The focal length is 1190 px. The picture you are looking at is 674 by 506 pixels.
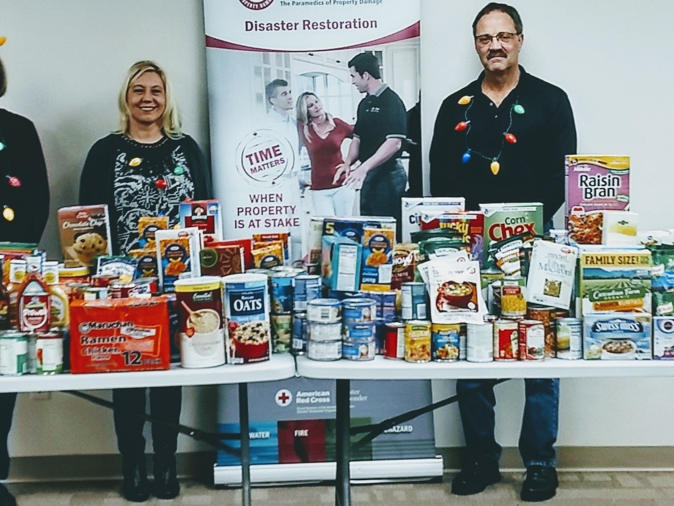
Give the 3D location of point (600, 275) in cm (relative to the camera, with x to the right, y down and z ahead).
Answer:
(70, 6, 314)

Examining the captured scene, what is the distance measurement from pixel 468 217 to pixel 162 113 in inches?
69.9

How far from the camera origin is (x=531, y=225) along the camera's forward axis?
135 inches

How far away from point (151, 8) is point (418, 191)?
132 centimetres

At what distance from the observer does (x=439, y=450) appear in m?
5.08

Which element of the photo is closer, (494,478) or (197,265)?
(197,265)

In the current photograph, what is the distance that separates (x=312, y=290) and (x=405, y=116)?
187 cm

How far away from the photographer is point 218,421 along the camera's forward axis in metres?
5.06

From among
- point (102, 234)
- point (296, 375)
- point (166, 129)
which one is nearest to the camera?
point (296, 375)

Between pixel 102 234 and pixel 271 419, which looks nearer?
pixel 102 234

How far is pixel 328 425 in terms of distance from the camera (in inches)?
197

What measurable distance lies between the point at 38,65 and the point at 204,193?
883 mm

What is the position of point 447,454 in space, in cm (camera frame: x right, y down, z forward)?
(48, 87, 508)

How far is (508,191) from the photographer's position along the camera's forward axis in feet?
15.4

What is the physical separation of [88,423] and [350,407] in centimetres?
133

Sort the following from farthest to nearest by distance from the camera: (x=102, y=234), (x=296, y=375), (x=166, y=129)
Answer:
(x=166, y=129)
(x=102, y=234)
(x=296, y=375)

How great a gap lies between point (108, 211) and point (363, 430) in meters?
1.36

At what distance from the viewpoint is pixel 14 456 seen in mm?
5072

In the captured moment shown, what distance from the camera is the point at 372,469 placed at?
487cm

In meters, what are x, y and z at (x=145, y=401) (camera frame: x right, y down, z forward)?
(-0.77, 0.61, 4.84)

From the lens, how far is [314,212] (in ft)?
16.4

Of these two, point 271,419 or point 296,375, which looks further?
point 271,419

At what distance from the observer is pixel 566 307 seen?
317 cm
